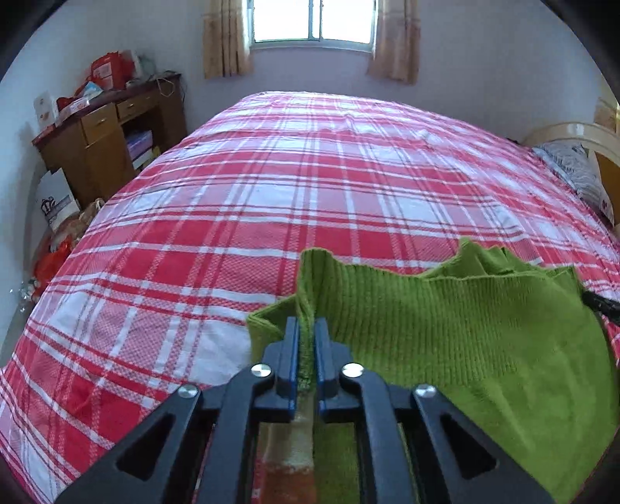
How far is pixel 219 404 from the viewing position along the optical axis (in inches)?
2.52

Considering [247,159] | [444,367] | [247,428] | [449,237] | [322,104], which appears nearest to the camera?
[247,428]

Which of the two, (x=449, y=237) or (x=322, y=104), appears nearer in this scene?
(x=449, y=237)

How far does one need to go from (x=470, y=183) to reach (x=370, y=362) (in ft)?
1.128

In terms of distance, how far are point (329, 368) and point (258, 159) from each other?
0.288m

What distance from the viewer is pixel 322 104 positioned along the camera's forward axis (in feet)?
2.058

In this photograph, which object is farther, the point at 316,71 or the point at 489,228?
the point at 316,71

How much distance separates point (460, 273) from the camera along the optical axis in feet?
0.529

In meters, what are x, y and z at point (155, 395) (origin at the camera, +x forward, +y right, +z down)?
(0.099, -0.083, 0.074)

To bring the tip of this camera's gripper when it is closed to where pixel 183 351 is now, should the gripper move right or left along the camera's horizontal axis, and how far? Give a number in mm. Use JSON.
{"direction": "left", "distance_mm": 70}

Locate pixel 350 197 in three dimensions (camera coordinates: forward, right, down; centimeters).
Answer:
(23.5, 4.9, -6.8)

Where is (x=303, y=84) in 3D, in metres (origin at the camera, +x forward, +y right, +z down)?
(1.390, 0.009, -1.330)

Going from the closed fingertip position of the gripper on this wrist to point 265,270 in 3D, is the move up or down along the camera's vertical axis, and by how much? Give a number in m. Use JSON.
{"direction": "up", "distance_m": 0.030}

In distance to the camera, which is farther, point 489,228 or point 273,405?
point 489,228

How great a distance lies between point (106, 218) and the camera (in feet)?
0.731

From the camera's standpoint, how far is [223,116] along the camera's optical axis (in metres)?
0.542

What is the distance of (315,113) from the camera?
0.530 metres

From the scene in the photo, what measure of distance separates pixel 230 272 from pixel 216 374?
0.073 m

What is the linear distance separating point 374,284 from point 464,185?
286 mm

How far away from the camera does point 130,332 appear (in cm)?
12.2

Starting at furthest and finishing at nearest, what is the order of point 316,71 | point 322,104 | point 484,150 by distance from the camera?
point 316,71 → point 322,104 → point 484,150

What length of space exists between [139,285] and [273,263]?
0.347ft

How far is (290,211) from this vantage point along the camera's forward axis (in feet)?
0.699

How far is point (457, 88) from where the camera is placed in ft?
3.849

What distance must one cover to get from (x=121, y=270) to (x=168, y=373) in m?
0.105

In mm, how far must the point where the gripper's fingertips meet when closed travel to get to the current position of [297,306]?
13

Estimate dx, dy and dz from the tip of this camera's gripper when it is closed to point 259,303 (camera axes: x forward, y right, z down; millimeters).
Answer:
(17, -27, -9)
